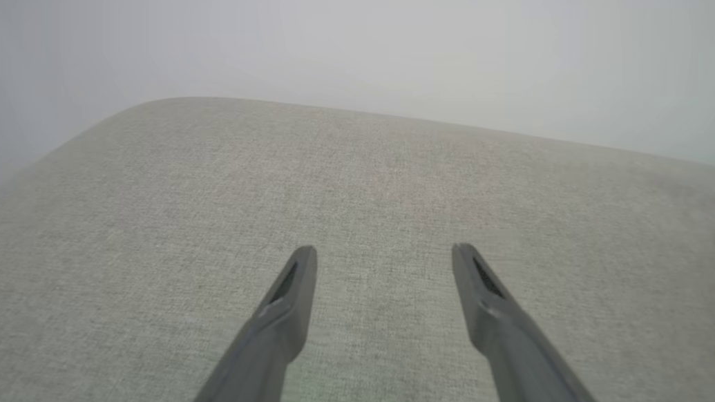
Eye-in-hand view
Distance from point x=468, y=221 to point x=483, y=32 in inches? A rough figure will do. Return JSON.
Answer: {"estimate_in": 13}
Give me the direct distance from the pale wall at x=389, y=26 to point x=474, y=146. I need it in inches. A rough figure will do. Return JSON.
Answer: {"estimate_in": 9}
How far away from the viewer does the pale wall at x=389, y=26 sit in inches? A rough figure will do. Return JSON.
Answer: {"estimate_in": 18}
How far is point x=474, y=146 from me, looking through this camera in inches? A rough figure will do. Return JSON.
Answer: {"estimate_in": 13}
